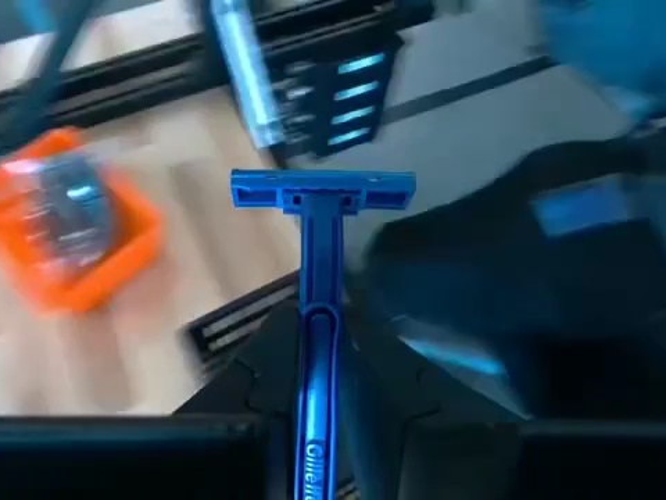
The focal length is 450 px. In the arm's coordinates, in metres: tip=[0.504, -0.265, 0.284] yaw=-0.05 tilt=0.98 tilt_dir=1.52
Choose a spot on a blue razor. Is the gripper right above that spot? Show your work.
Blue razor: pixel (317, 238)
Going straight down, the gripper lands at: (316, 332)
Error right in the image ≈ -0.001 m
Error up in the image ≈ 0.012 m
Image right, in the arm's axes = (cos(yaw), sin(yaw)) = (cos(-0.05), sin(-0.05)) = (0.999, -0.050)
Image up, in the arm's axes = (-sin(yaw), cos(yaw)) = (0.050, 0.999)
Move = error right × image right + error up × image up = -0.001 × (0.999, -0.050) + 0.012 × (0.050, 0.999) = (0.000, 0.012) m
New position = tip + move = (0.504, -0.265) + (0.000, 0.012) = (0.504, -0.253) m
Distance to move = √(0.000² + 0.012²) = 0.012 m
Lined up (within 0.02 m)? 0.012 < 0.02, so yes
